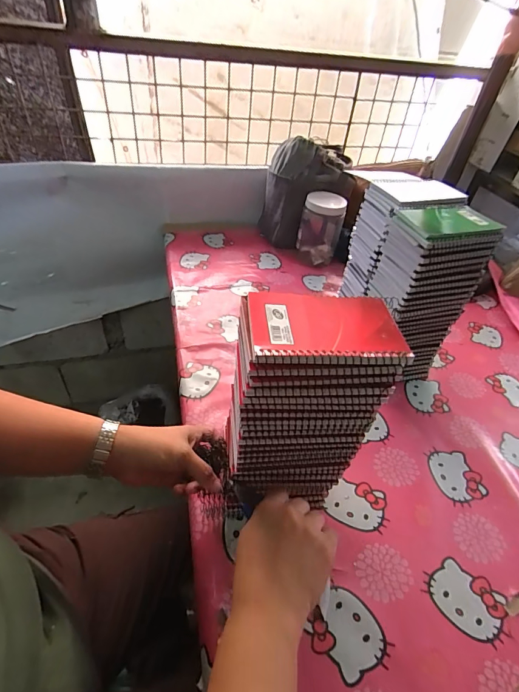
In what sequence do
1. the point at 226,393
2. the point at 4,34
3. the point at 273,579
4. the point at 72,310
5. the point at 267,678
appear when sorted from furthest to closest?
1. the point at 72,310
2. the point at 4,34
3. the point at 226,393
4. the point at 273,579
5. the point at 267,678

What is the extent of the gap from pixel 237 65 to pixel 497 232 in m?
0.714

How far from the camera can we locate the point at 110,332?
1163mm

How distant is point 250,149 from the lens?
1002 millimetres

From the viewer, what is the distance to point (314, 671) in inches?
14.15

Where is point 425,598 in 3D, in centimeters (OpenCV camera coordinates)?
(19.2, 29.5, 41.8)

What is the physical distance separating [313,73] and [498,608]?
1.084m

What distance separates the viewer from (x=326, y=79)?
93.1 cm

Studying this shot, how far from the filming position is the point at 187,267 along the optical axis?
0.893 meters

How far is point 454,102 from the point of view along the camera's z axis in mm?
1080

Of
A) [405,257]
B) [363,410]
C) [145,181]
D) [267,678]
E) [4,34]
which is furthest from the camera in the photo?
[145,181]

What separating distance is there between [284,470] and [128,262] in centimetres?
83.3

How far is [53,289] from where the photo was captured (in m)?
0.996

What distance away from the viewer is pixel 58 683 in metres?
0.274

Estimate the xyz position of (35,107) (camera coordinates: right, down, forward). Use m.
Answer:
(-0.514, -0.545, 0.865)

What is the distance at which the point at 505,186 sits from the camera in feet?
3.399

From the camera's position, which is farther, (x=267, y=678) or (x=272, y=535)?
(x=272, y=535)

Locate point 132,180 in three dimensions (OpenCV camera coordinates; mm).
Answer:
(-320, -412, 940)

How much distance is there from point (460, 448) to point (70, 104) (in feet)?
3.587

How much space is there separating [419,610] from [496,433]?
330 mm

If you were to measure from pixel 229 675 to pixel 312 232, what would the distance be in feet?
2.828

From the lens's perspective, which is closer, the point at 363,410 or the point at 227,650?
the point at 227,650

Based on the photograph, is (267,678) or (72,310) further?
(72,310)
